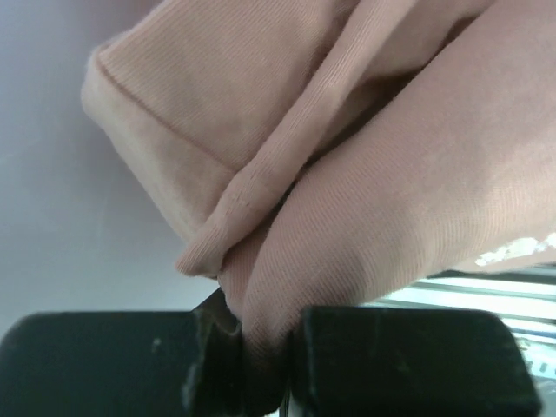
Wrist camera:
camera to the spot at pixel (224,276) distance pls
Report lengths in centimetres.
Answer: I'd say 9.7 cm.
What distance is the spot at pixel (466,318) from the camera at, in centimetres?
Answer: Somewhere near 3.4 cm.
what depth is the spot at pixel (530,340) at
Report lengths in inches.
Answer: The depth is 11.6 in.
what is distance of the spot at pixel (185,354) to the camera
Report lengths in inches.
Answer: 1.3 in.
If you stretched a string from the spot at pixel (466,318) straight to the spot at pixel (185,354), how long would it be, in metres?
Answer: Close to 0.028 m.
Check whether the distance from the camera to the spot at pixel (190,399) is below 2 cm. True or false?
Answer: false
